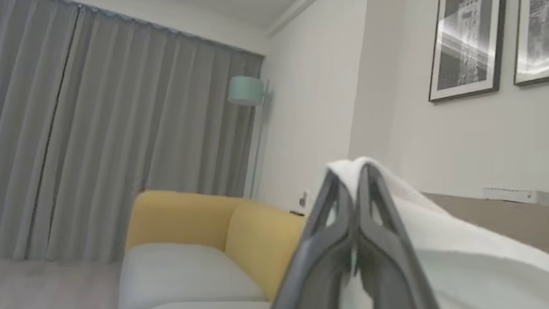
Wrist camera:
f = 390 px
Pixel (201, 290) lies at a distance from the yellow sofa at (202, 221) of about 121 centimeters.
Pixel (279, 186) lies at a distance from pixel (73, 72) of about 199 centimeters.
Pixel (351, 35) lies at a distance from pixel (68, 275) of about 258 centimeters.
Pixel (141, 102) lies at a distance from pixel (113, 285) of about 160 centimeters.
Of pixel (279, 186) and pixel (201, 290), nearest the camera position is pixel (201, 290).
Measured from the camera, the yellow sofa at (202, 221) is 290 centimeters away.
